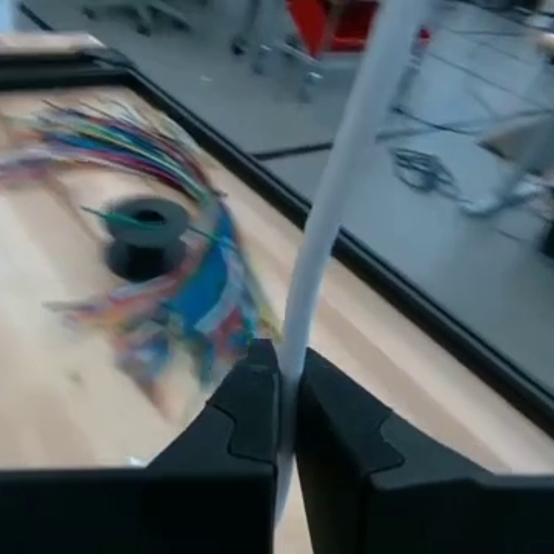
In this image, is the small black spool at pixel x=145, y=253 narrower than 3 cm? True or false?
false
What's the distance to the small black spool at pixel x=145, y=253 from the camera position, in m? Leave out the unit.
0.368
